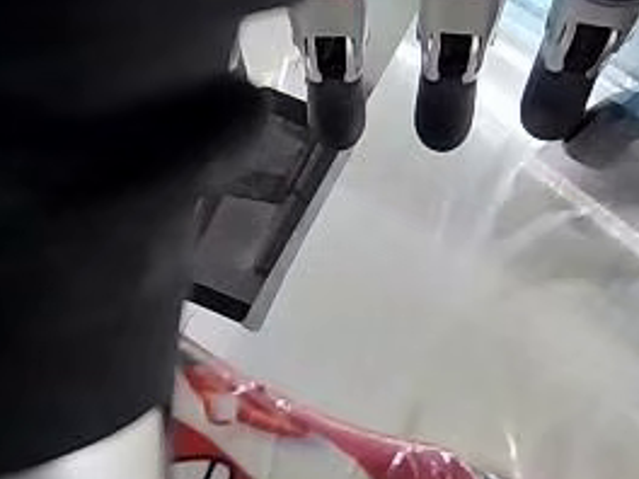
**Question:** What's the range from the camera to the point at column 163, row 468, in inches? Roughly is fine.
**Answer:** 3

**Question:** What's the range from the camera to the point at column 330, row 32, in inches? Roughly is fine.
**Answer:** 6

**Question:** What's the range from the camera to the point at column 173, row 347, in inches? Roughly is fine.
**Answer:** 3

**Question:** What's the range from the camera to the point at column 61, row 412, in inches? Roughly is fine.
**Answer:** 3

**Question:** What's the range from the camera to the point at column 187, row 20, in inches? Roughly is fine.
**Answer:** 2

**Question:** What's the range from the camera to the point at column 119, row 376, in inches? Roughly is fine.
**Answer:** 3

